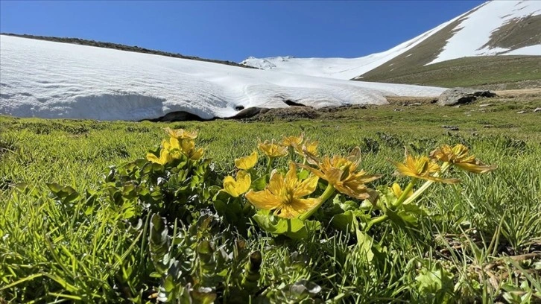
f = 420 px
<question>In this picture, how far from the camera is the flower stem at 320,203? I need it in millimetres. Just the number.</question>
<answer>235</answer>
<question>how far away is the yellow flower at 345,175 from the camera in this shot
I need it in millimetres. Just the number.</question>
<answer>235</answer>
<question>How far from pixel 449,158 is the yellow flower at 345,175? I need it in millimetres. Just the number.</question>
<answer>66</answer>
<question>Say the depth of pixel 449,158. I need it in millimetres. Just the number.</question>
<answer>248</answer>
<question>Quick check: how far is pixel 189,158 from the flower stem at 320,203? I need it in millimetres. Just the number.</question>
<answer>98</answer>
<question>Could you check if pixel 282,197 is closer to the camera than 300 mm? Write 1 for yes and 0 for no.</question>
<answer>1</answer>
